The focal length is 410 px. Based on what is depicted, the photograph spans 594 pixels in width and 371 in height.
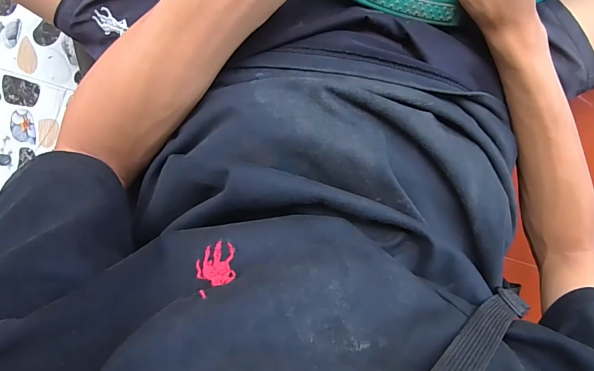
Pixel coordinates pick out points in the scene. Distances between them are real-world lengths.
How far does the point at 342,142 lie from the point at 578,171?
214mm

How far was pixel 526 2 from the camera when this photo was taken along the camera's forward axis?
225 mm

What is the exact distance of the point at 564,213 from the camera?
0.296 meters

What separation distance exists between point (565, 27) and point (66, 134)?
41.9 centimetres

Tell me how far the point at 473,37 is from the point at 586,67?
135 mm

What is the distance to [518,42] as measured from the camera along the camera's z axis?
0.797ft

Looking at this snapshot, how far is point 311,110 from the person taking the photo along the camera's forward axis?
0.245 m

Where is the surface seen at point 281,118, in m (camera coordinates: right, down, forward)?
(-0.009, -0.039, 0.239)

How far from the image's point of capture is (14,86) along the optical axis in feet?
1.744

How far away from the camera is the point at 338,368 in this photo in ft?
0.533

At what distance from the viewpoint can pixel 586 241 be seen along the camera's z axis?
0.991ft

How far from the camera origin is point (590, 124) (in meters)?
0.450

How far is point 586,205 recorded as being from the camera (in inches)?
11.60

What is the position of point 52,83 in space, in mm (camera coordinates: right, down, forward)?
(-379, -158, 537)

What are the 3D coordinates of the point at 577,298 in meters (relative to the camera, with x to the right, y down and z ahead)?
(0.223, 0.090, 0.264)
